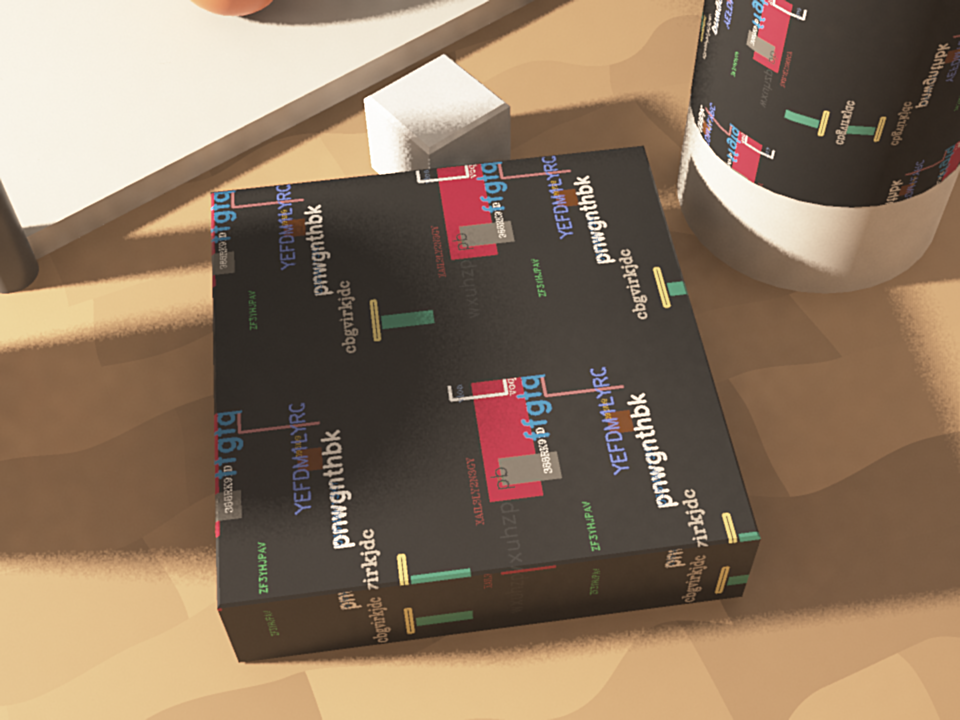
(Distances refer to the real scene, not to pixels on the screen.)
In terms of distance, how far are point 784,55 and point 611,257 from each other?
75 mm

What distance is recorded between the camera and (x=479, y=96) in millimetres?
427

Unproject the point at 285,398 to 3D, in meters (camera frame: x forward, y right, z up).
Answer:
(0.356, -0.053, -0.011)

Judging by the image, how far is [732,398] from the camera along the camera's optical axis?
15.56 inches

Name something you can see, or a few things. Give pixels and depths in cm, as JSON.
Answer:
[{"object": "box", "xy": [462, 407], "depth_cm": 35.3}]

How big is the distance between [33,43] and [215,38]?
0.067m

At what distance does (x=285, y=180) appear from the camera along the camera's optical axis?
453 mm

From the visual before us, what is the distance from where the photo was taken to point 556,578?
331 millimetres

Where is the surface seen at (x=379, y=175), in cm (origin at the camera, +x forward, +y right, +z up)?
(40.6, -3.1, 5.7)

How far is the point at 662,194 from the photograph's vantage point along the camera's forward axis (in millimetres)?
446

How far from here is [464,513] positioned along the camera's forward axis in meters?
0.334

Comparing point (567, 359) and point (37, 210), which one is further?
point (37, 210)

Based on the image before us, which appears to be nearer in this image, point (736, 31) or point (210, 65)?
point (736, 31)

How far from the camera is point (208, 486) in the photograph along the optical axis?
380mm

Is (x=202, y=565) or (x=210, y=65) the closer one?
(x=202, y=565)

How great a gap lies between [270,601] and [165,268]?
0.493ft

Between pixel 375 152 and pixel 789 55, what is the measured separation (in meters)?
0.152

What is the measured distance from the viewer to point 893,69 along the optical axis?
1.129ft
